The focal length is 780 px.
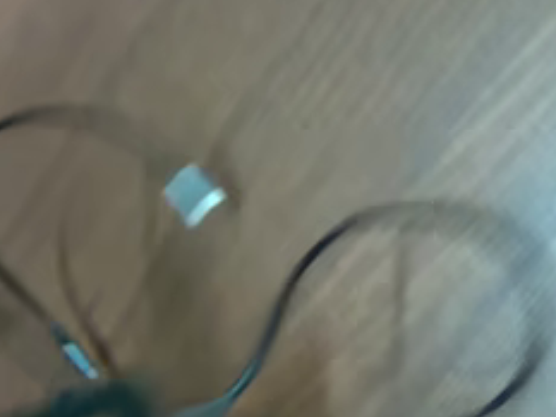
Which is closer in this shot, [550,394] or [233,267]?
[550,394]

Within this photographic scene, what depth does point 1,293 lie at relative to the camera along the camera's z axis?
59.9cm

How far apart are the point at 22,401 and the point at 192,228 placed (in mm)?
191

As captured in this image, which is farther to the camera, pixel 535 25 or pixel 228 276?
pixel 228 276

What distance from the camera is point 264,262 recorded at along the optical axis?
0.476 metres

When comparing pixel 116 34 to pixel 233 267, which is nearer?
pixel 233 267

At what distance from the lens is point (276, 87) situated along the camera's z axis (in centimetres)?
47.8

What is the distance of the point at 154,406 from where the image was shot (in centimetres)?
51.7

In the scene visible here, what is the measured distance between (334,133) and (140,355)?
19.8cm

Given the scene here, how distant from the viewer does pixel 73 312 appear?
56.0 cm

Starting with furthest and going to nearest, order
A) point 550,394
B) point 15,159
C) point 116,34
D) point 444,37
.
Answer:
point 15,159 → point 116,34 → point 444,37 → point 550,394

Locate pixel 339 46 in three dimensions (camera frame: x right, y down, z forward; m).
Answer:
(0.037, -0.093, 0.456)

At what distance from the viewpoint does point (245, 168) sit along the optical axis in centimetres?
48.8

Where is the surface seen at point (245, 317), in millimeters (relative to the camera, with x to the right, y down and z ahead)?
(-17, 67, 481)

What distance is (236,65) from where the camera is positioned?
0.495 meters

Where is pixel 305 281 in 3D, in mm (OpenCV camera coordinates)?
(18, 43, 459)

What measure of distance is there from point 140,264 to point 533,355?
26.6 cm

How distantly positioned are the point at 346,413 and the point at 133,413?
0.520ft

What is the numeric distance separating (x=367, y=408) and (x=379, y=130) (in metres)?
0.157

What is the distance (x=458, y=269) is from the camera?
40.6 centimetres

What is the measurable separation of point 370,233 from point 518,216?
87 mm

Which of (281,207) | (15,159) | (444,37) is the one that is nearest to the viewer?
(444,37)

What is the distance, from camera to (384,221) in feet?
1.420
